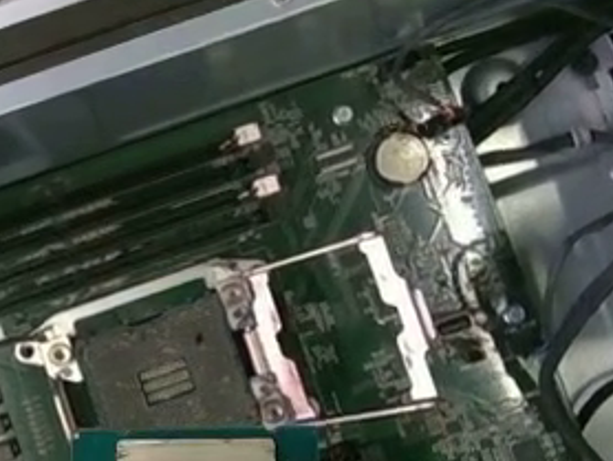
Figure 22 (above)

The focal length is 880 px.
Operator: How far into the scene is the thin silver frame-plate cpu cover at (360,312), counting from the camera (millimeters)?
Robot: 347
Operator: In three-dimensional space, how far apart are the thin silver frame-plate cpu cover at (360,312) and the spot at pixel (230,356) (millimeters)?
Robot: 53
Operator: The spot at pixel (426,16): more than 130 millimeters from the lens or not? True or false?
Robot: true
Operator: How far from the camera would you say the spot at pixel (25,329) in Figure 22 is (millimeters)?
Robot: 324
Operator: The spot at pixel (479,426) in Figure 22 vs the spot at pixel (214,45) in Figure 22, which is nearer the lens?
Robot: spot at pixel (214,45) in Figure 22
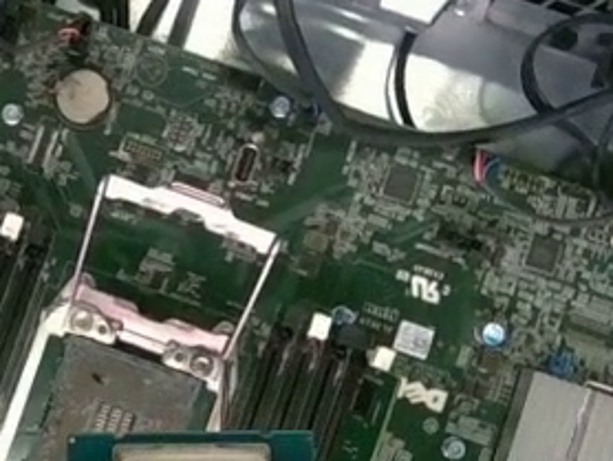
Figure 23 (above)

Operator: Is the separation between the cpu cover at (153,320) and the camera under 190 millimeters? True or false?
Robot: false
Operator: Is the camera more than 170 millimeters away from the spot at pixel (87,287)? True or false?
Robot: true
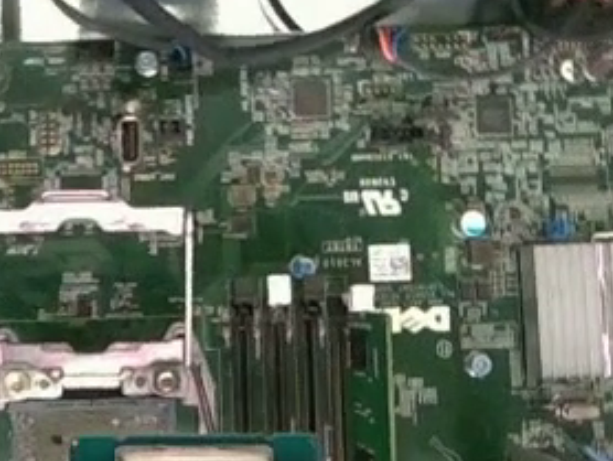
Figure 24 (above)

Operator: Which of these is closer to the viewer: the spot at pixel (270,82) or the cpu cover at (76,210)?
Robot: cpu cover at (76,210)
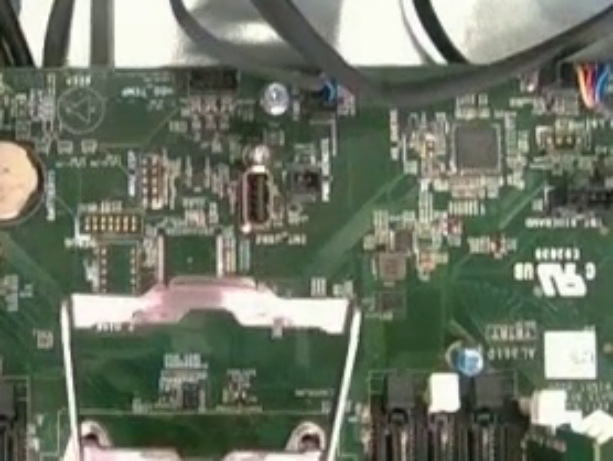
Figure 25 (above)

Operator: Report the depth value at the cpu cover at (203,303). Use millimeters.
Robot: 223
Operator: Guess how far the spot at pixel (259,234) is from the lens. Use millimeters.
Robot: 227
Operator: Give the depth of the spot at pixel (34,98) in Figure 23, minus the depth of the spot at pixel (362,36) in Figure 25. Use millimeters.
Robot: 71
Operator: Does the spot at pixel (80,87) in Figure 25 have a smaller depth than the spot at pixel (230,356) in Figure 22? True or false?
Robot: true
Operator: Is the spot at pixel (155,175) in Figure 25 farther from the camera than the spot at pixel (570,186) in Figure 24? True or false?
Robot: false
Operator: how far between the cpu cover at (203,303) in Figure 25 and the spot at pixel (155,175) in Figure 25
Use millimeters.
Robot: 35
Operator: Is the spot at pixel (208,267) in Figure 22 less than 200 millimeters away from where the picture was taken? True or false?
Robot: false
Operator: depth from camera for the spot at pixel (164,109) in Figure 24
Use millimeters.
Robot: 276
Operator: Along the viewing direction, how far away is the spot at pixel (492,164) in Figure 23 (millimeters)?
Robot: 338
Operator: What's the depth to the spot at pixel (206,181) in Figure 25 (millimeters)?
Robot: 225
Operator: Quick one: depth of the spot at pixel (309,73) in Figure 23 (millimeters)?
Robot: 291
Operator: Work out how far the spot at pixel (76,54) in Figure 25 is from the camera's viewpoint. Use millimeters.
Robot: 236
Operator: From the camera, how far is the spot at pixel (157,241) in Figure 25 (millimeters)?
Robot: 223
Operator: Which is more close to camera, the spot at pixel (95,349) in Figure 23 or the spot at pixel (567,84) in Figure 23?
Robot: spot at pixel (95,349) in Figure 23
